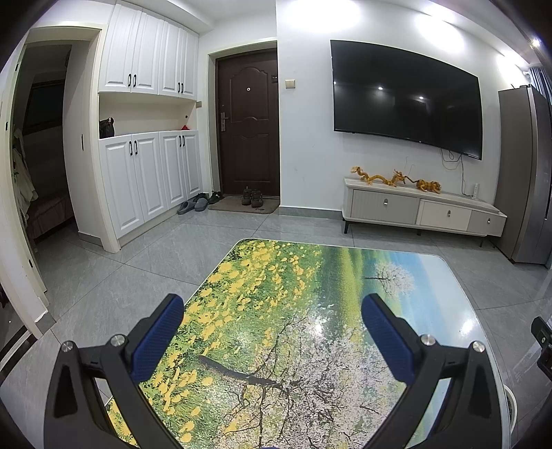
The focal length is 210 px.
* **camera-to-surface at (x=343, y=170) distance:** 175 cm.
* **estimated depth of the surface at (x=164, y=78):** 155 cm.
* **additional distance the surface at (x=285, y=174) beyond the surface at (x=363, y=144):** 34 cm.
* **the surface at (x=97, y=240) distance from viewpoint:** 148 cm.
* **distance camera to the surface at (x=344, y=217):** 166 cm.
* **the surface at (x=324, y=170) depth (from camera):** 181 cm.
